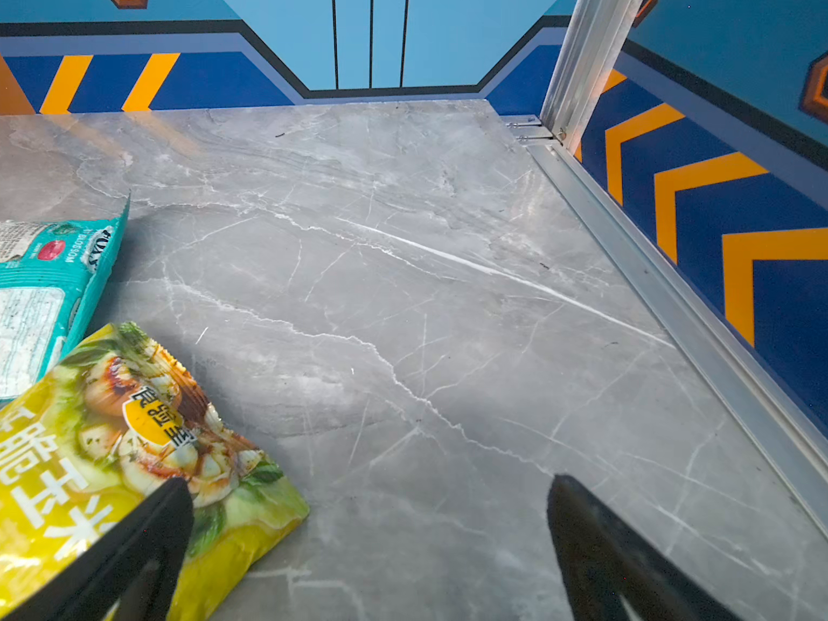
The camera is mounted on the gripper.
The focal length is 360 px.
What's the approach-axis offset to the yellow chip bag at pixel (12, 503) from the fingertips? 1.3 centimetres
From the wrist camera, does the yellow chip bag show up left or right of the gripper? left
Measure how far the yellow chip bag sits above or below the gripper's centerline in the wrist view. 2.1 centimetres down
